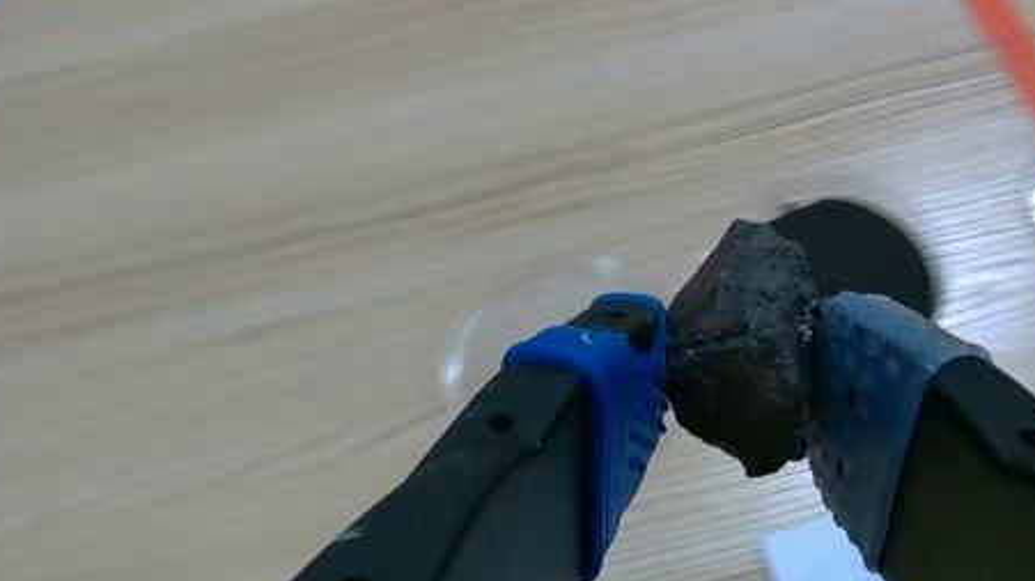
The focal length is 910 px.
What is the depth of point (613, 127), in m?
0.389
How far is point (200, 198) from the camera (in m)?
0.388
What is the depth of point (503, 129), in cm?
39.3
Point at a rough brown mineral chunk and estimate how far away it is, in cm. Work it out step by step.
Pixel: (744, 315)
Edges: (734, 455), (746, 221)
Apparent size = sqrt((746 - 734)**2 + (455 - 221)**2) = 234 px
Physical size ~ 3.4 cm
Depth = focal length * physical size / apparent size = 910 * 3.4 / 234 = 13.2 cm
